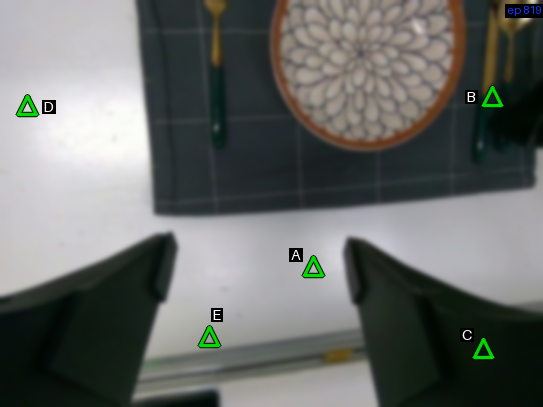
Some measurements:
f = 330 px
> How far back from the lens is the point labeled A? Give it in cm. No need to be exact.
Roughly 42 cm.
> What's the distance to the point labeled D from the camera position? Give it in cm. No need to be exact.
It's roughly 33 cm from the lens.
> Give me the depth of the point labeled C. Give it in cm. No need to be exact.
The point labeled C sits about 6 cm away.
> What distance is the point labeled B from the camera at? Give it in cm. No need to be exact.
Looks like 40 cm.
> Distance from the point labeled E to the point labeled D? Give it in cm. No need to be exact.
My estimate is 32 cm.
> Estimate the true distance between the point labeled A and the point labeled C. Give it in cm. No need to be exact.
Somewhere around 37 cm.
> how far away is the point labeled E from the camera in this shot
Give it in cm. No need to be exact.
About 42 cm.
